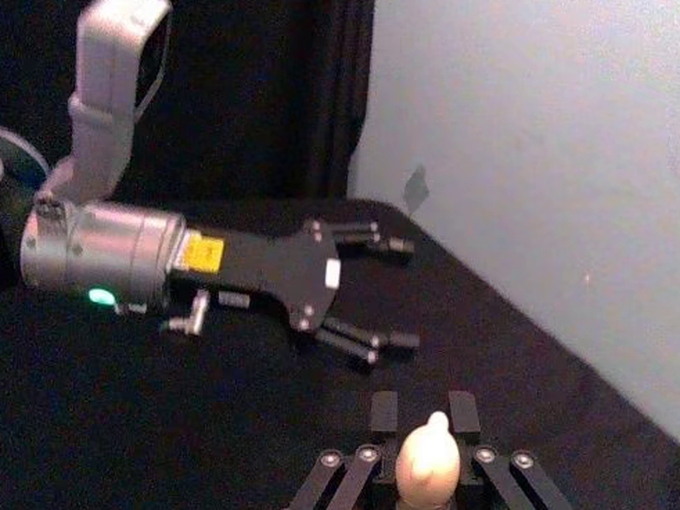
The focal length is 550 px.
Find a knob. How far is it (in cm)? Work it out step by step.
Location: (430, 458)
Opposite edges: (396, 460), (460, 460)
Span in the image = 460 - 396 = 64 px
Real span ≈ 1.5 cm
Depth = focal length · real span / span in the image = 550 · 1.5 / 64 = 12.9 cm
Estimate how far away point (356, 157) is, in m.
0.981
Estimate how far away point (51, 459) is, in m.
0.332
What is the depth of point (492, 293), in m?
0.630
